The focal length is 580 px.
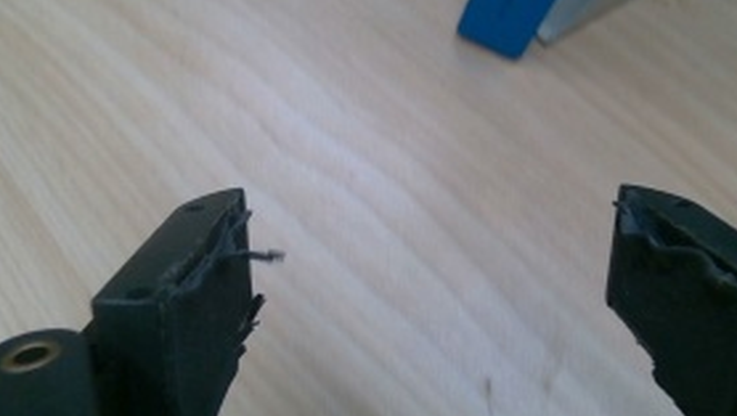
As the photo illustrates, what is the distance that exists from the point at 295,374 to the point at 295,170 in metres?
0.063

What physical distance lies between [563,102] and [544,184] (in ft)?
0.135

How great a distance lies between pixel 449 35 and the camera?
0.226m

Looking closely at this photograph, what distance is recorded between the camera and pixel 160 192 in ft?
0.569

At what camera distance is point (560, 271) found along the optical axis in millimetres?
181

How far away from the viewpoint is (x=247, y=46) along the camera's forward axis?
0.207 metres

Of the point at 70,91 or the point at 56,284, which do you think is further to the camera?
the point at 70,91

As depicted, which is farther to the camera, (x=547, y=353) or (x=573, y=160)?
(x=573, y=160)

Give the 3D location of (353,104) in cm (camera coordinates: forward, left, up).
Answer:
(20.1, 0.5, 3.6)

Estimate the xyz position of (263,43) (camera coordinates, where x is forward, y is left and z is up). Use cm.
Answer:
(20.8, 3.8, 6.0)

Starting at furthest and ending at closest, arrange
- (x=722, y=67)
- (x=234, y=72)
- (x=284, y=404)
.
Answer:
(x=722, y=67) > (x=234, y=72) > (x=284, y=404)

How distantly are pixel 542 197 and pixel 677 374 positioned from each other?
0.119 m

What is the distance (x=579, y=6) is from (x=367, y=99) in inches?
4.40

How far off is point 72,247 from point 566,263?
0.480ft

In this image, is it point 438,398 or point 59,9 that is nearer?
point 438,398

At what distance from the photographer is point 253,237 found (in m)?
0.171

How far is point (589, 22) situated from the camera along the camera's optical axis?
24.3 centimetres

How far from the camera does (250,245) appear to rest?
17.0 cm

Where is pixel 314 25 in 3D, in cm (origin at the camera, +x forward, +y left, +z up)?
(21.7, 2.1, 7.0)

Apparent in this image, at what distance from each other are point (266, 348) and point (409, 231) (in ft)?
0.182

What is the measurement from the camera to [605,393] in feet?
0.539

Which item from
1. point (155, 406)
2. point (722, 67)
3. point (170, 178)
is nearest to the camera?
point (155, 406)

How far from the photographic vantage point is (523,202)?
0.192 metres
